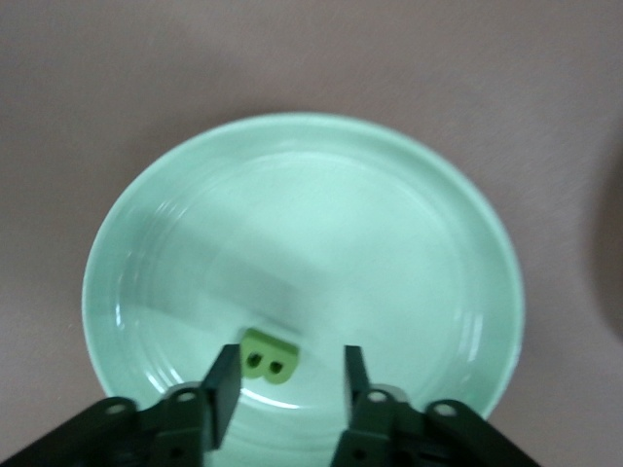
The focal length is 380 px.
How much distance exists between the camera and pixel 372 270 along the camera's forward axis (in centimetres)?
18.2

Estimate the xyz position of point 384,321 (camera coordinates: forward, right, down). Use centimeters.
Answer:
(19.0, 3.5, 4.2)

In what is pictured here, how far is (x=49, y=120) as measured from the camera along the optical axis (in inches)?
6.58

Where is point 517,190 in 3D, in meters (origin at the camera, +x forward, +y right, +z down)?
(0.174, 0.094, -0.022)

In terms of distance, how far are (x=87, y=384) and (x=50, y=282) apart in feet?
0.207

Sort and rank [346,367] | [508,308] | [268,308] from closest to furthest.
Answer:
[346,367]
[508,308]
[268,308]

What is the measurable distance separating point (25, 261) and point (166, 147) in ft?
0.316

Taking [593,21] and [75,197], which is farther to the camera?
[75,197]

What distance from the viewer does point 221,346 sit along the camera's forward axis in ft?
0.645

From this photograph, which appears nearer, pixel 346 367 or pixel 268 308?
pixel 346 367

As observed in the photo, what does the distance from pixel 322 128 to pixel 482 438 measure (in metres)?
0.114

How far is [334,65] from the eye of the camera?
6.26 inches

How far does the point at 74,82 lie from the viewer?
16.2cm

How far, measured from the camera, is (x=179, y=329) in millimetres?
193

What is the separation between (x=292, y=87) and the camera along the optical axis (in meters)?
0.162

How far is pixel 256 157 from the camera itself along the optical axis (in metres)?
0.158

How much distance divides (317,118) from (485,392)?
0.151 metres

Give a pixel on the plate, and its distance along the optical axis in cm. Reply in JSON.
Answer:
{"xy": [302, 233], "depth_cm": 17.7}
